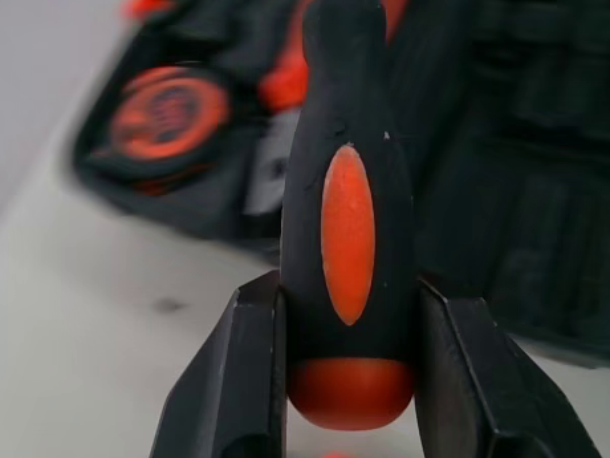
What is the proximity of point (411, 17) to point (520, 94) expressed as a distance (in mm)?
59

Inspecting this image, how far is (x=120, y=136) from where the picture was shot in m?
0.240

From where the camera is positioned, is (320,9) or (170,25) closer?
(320,9)

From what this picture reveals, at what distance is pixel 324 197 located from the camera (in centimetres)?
8.8

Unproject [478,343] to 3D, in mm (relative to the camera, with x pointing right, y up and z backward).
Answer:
(23, -16, -71)

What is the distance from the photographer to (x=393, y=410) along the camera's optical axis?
0.082 m

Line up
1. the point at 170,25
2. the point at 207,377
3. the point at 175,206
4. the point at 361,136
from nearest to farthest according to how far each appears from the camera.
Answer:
the point at 207,377 → the point at 361,136 → the point at 175,206 → the point at 170,25

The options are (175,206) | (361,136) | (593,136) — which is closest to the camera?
(361,136)

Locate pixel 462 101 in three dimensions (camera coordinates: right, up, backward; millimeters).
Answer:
(61, 49, -207)

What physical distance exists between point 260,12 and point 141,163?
0.096 meters

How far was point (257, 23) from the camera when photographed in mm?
257

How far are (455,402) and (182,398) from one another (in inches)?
1.39

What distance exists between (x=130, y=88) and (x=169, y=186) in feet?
0.212

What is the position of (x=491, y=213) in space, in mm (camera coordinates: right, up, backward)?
(66, 6, -187)

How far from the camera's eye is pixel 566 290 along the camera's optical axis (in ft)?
0.554

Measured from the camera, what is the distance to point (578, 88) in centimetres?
19.9

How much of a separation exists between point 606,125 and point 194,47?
185 mm

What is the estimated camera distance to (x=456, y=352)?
69 millimetres

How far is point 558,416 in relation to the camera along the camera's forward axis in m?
0.062

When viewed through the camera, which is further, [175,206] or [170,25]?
[170,25]

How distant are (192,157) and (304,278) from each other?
15.1 centimetres

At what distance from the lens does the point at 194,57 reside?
0.260 meters

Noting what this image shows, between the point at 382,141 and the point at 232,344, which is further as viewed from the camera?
the point at 382,141
